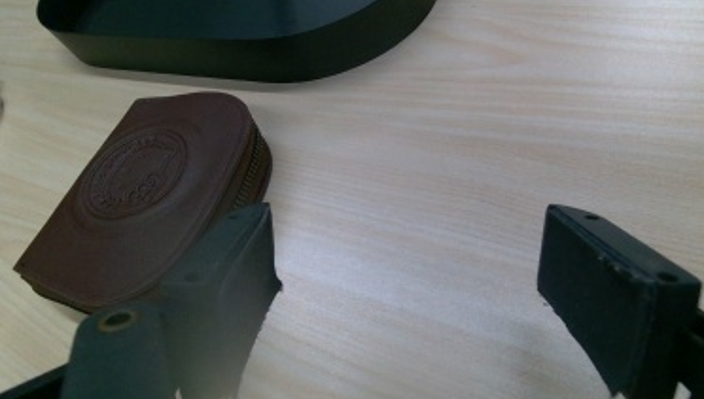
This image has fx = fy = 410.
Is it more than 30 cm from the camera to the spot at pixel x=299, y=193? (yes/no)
No

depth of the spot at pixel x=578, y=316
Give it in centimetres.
8.2

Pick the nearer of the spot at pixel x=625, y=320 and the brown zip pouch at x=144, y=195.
spot at pixel x=625, y=320

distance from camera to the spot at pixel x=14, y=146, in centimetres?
26.9

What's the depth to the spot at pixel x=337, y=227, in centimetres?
17.2

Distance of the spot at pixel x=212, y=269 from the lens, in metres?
0.073

